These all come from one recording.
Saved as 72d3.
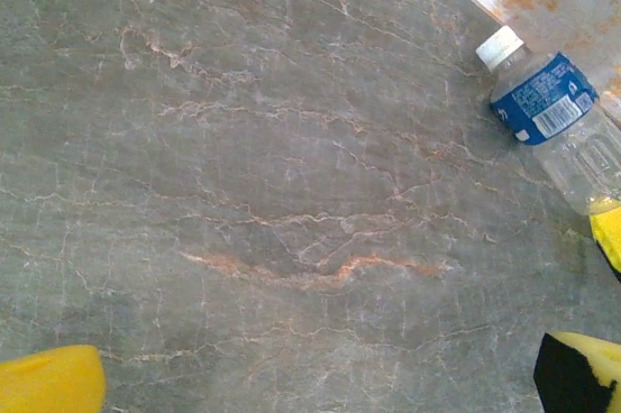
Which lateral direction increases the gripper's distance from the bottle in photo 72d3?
Left
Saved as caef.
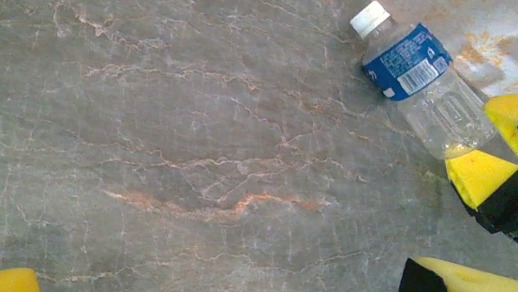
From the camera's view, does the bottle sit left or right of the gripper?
Right
